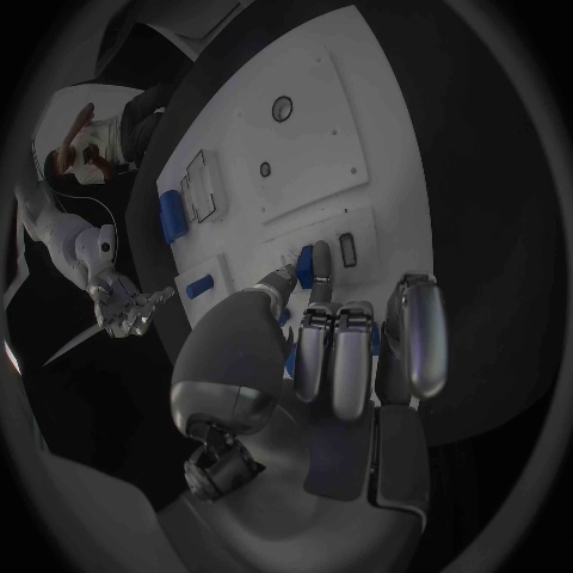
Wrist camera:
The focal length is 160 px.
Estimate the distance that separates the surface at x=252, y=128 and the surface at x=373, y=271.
Somewhere around 162 millimeters.
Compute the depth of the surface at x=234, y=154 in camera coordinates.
Roughly 158 millimeters.
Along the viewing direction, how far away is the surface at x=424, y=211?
Roughly 102 millimeters from the viewpoint.
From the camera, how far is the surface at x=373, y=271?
129 millimeters, roughly.
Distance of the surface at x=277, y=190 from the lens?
That's 144 millimeters.
